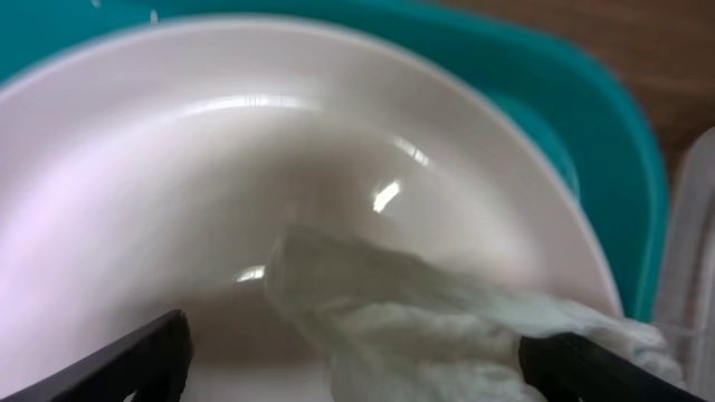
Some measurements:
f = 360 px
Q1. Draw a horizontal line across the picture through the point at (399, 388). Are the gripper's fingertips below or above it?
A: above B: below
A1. A

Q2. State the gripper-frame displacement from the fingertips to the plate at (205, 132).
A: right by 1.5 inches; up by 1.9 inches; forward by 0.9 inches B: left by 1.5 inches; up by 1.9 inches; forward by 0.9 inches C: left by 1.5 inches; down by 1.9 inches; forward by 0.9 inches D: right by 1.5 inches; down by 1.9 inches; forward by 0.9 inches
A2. B

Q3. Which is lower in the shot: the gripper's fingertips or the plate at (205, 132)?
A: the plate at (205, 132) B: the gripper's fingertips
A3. B

